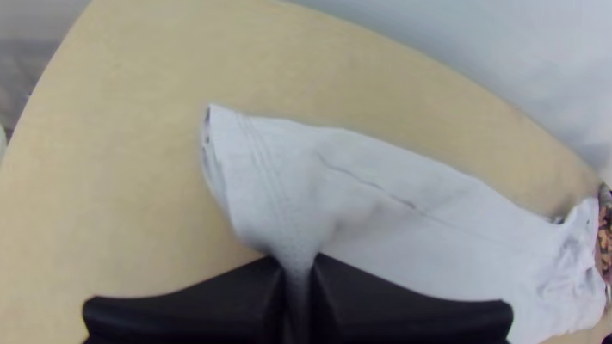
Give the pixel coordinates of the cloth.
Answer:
(385, 200)

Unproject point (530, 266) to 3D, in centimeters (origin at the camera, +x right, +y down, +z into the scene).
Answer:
(28.6, 11.6, 28.2)

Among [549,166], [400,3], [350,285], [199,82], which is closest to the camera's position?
[350,285]

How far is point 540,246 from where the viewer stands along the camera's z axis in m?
0.295

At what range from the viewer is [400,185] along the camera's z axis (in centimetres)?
25.1

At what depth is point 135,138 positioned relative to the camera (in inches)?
8.15

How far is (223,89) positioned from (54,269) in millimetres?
206

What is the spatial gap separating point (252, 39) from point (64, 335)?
1.025 ft

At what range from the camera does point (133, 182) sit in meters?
0.197

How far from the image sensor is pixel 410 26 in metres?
0.331

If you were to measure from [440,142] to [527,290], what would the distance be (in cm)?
22.1

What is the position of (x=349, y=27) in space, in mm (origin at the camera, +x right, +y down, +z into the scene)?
(52, -167, 313)

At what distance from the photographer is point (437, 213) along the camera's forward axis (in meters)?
0.261

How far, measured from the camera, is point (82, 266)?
0.542 ft

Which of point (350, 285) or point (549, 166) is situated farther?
point (549, 166)

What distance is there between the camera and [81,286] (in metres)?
0.160

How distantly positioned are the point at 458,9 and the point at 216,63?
11.41 inches

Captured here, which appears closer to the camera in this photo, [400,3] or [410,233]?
[410,233]
